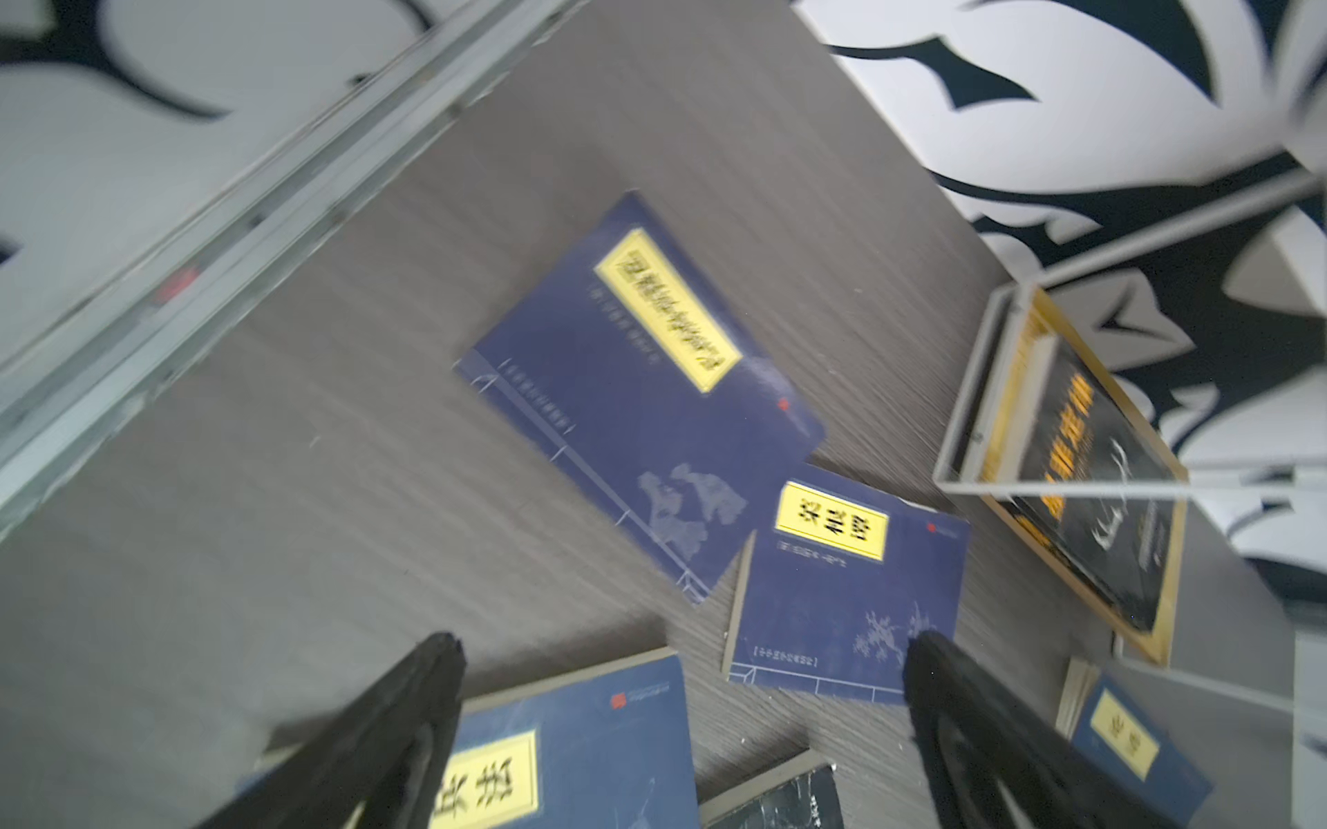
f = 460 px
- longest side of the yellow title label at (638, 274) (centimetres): 9
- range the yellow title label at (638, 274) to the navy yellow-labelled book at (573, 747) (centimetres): 22
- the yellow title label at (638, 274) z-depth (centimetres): 26
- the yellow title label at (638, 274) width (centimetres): 3
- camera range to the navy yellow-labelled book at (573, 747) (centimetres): 22
